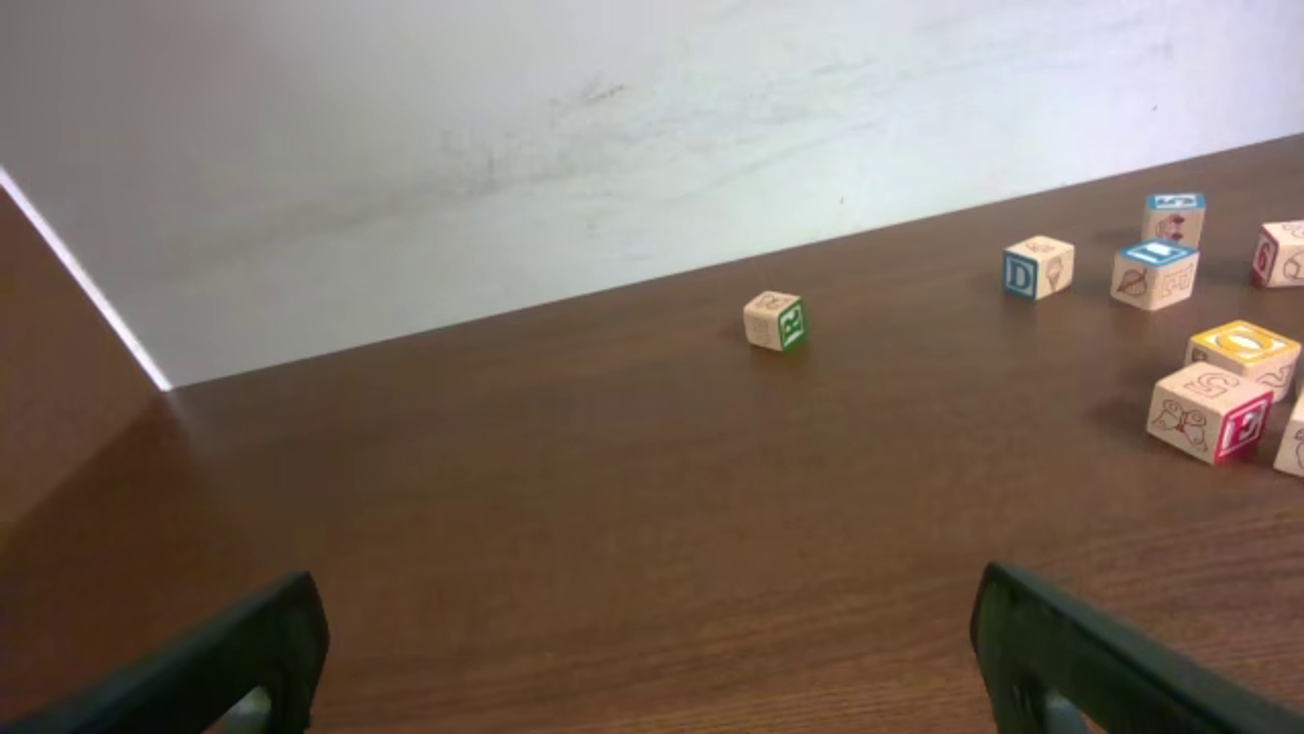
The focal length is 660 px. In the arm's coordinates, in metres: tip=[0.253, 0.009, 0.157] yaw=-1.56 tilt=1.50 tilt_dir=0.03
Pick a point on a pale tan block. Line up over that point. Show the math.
Pale tan block: at (1207, 418)
Where the gripper would land: below the image
Offset right in the image ≈ 0.217 m
Offset up in the image ≈ 0.175 m
Image right, in the arm's axes = (cos(yaw), sin(yaw)) = (cos(-1.56), sin(-1.56)) = (0.011, -1.000)
Image up, in the arm's axes = (-sin(yaw), cos(yaw)) = (1.000, 0.011)
Move = offset right · image right + offset up · image up = 0.217 · (0.011, -1.000) + 0.175 · (1.000, 0.011) = (0.177, -0.215) m
New position = tip + move = (0.253, 0.009) + (0.177, -0.215) = (0.430, -0.206) m
Length of the move = √(0.177² + (-0.215)²) = 0.278 m
Lined up before moving (within 0.02 m)? 0.278 ≥ 0.02, so no
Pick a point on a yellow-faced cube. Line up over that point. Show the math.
Yellow-faced cube: at (777, 308)
Where the gripper would land: below the image
Offset right in the image ≈ 0.054 m
Offset up in the image ≈ 0.349 m
Image right, in the arm's axes = (cos(yaw), sin(yaw)) = (cos(-1.56), sin(-1.56)) = (0.011, -1.000)
Image up, in the arm's axes = (-sin(yaw), cos(yaw)) = (1.000, 0.011)
Move = offset right · image right + offset up · image up = 0.054 · (0.011, -1.000) + 0.349 · (1.000, 0.011) = (0.350, -0.050) m
New position = tip + move = (0.253, 0.009) + (0.350, -0.050) = (0.603, -0.041) m
Length of the move = √(0.350² + (-0.050)²) = 0.354 m
Lined up before moving (within 0.02 m)? 0.354 ≥ 0.02, so no
